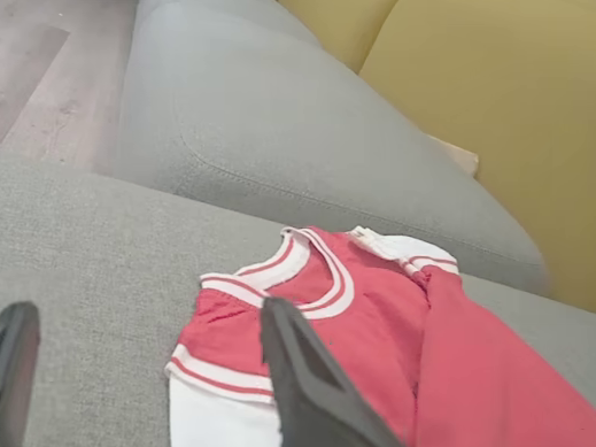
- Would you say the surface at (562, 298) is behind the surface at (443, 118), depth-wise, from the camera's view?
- No.
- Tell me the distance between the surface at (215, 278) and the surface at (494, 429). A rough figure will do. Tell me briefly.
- I'd say 15 cm.
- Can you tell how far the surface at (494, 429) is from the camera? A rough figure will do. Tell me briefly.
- About 28 cm from the camera.
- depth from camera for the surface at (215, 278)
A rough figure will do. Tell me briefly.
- Maybe 32 cm.
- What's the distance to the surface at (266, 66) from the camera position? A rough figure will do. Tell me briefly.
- Somewhere near 106 cm.
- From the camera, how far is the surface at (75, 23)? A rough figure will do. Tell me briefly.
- It's about 235 cm away.
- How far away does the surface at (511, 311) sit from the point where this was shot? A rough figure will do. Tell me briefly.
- That's 51 cm.
